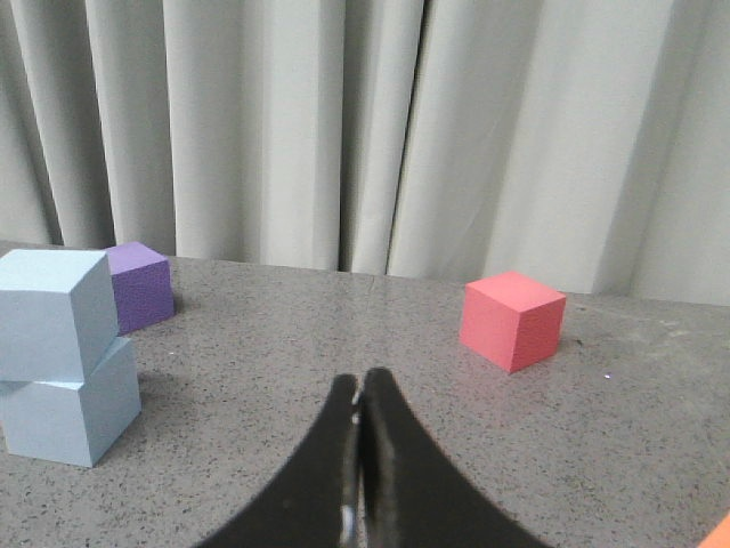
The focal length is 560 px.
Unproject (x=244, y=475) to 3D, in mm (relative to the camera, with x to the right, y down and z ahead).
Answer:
(-74, 136, 360)

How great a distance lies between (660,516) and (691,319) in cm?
30.5

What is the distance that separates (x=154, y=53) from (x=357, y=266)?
0.329m

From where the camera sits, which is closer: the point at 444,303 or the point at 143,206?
the point at 444,303

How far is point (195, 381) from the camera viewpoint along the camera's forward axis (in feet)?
1.470

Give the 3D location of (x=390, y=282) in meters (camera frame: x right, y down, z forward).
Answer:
(0.033, 0.024, 0.634)

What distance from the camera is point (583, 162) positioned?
583mm

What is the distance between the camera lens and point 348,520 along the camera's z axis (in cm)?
6.7

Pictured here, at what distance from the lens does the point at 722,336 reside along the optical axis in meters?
0.556

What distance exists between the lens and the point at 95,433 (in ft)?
1.178

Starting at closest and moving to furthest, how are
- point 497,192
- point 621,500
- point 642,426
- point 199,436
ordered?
1. point 621,500
2. point 199,436
3. point 642,426
4. point 497,192

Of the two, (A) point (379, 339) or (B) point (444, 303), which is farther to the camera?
(B) point (444, 303)

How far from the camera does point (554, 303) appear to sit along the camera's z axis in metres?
0.478

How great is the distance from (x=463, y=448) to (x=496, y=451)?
2.3cm

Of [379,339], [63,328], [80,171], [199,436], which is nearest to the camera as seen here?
[63,328]

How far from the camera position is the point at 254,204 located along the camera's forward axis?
2.204 ft

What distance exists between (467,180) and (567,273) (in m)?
0.154

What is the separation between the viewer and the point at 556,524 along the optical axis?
335 millimetres

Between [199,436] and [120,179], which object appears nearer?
[199,436]

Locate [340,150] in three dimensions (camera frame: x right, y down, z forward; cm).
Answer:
(-2.3, -12.1, 61.3)

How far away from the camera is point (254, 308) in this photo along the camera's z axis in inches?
22.17

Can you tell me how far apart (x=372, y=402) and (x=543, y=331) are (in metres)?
0.418

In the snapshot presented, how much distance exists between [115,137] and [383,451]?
647 mm
